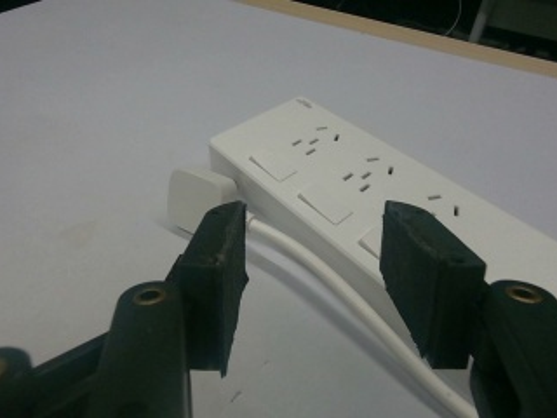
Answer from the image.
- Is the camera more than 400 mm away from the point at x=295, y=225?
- No
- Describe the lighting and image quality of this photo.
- Dim and slightly grainy
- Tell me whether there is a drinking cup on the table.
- No, there is no drinking cup on the table.
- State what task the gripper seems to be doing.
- Handling a plug and its cord near a power strip
